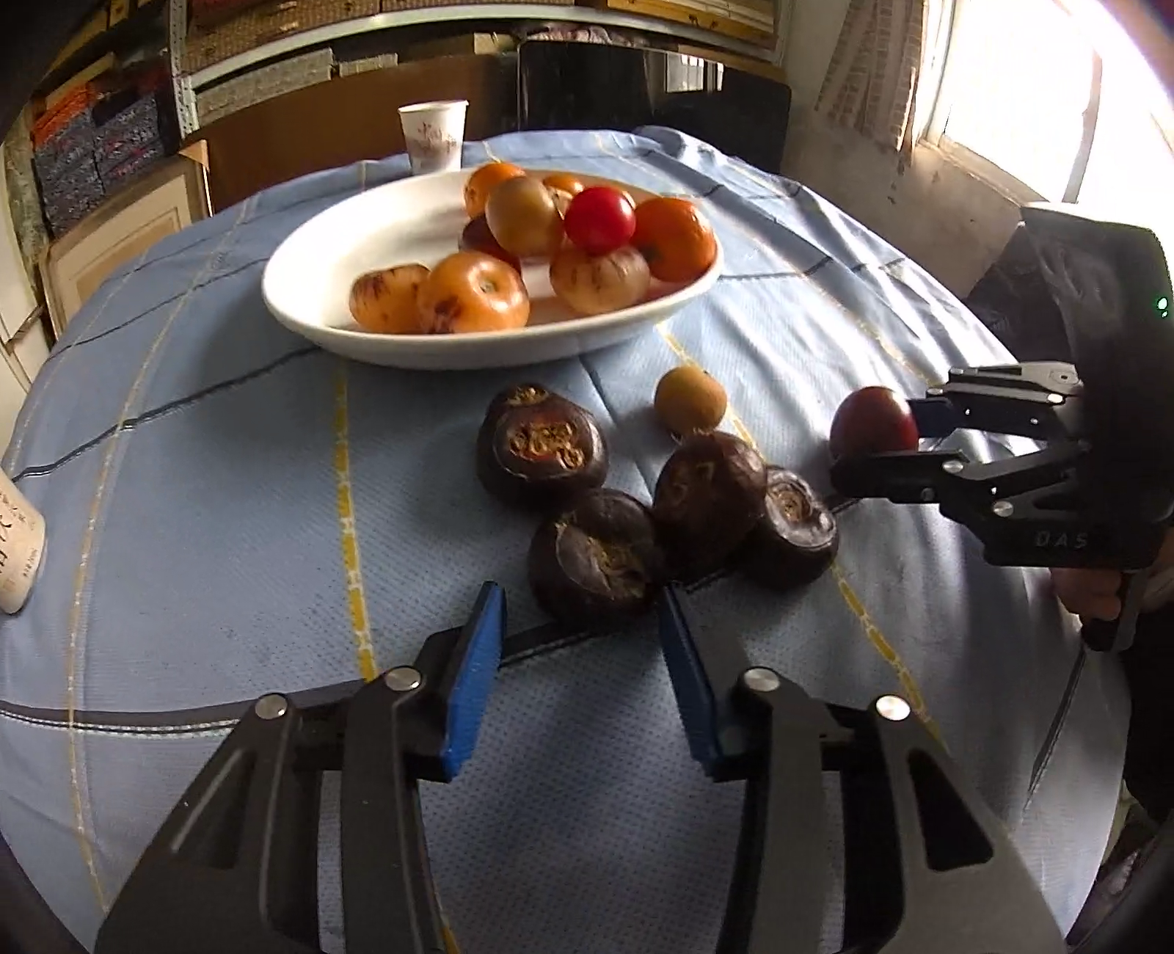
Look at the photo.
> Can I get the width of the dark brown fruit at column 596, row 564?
The real-world width of the dark brown fruit at column 596, row 564 is close to 3.7 centimetres.
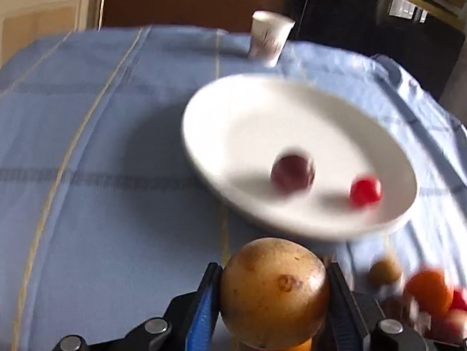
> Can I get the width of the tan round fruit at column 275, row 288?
The real-world width of the tan round fruit at column 275, row 288 is close to 4.1 centimetres.
